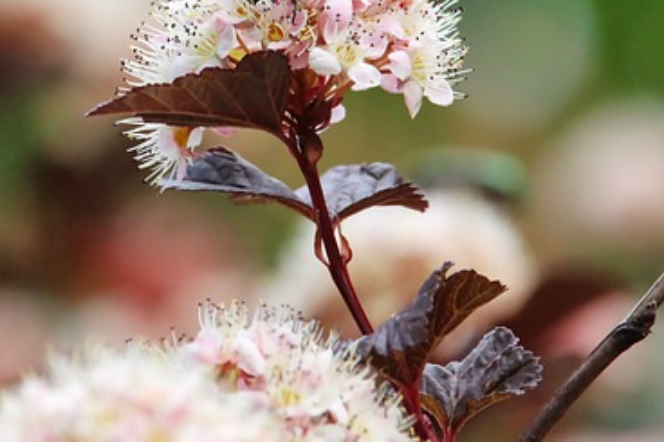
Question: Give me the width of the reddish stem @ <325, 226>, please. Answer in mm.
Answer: 2 mm

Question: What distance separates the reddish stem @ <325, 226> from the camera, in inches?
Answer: 10 in

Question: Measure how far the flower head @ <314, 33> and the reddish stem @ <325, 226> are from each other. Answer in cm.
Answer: 2 cm

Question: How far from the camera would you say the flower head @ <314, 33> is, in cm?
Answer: 26 cm

